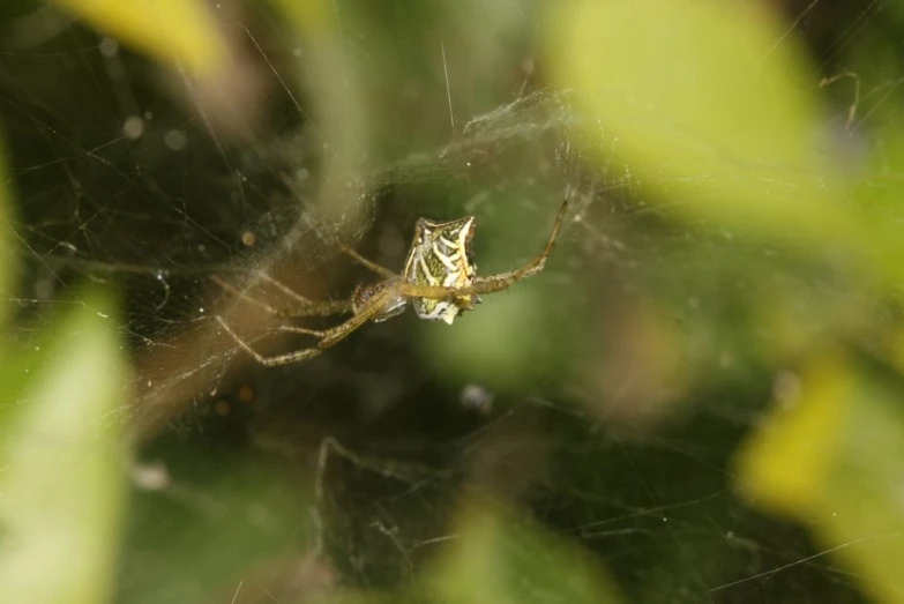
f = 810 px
**what is distance of the spider at (416, 286) to the camera
Give it in mm. A rough figure will do. Tell me briefly.**
57 mm, roughly.

